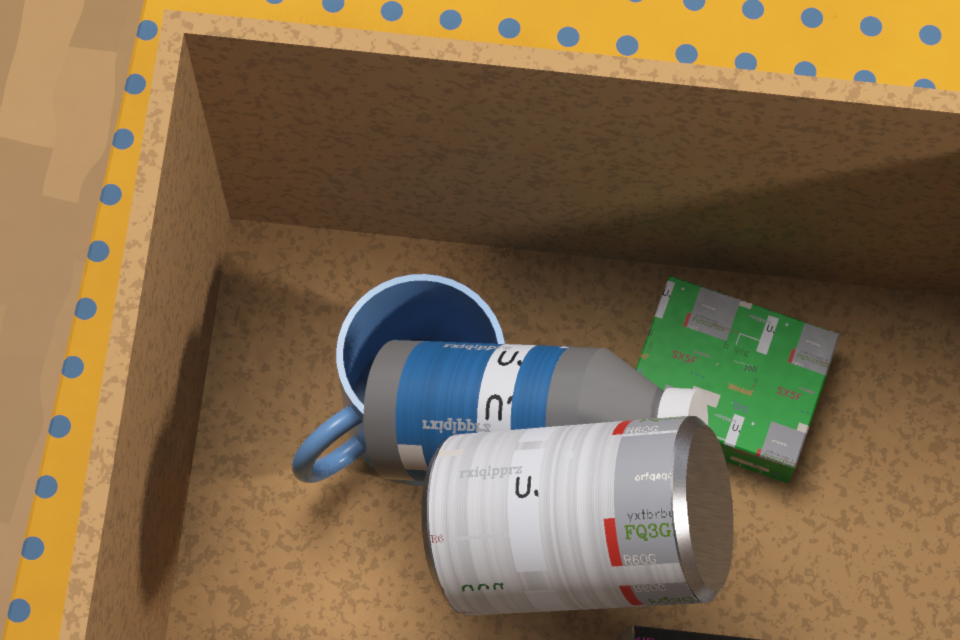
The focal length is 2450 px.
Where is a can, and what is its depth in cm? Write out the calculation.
Pixel: (579, 517)
Edges: (422, 524), (732, 507)
Apparent span = √((732 − 422)² + (524 − 507)²) = 310 px
True span ≈ 12.6 cm
Depth = focal length × true span / apparent span = 2450 × 12.6 / 310 = 99.6 cm
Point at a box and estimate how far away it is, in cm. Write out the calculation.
Pixel: (741, 371)
Edges: (643, 350), (814, 409)
Apparent span = √((814 − 643)² + (409 − 350)²) = 181 px
True span ≈ 8.7 cm
Depth = focal length × true span / apparent span = 2450 × 8.7 / 181 = 117.8 cm
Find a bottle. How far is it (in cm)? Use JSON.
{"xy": [498, 396], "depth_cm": 103.0}
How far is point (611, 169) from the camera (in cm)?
111.9
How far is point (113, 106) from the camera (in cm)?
201.4
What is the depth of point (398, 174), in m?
1.154
